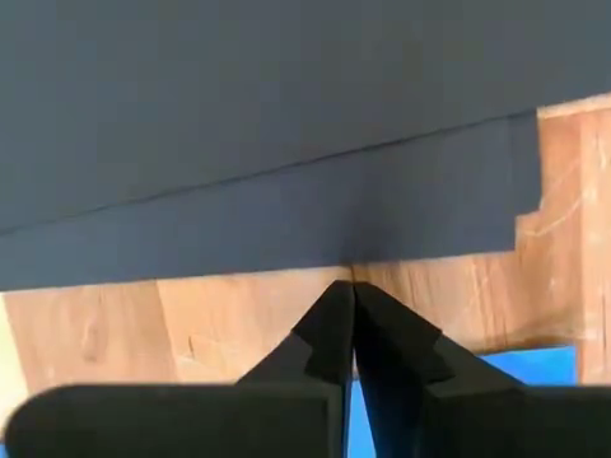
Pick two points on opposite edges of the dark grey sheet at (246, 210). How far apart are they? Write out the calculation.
Actual size ≈ 13.3 cm
Edges: (7, 234), (511, 184)
Apparent size = √((511 - 7)² + (234 - 184)²) = 506 px
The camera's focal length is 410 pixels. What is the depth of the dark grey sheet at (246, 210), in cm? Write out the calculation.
Distance = focal length · actual size / apparent size = 410 · 13.3 / 506 = 10.8 cm
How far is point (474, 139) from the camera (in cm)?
10.2
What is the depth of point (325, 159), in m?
0.104
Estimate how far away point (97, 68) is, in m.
0.105
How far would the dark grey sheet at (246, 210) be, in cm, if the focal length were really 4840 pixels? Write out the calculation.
Distance = focal length · actual size / apparent size = 4840 · 13.3 / 506 = 127.2 cm
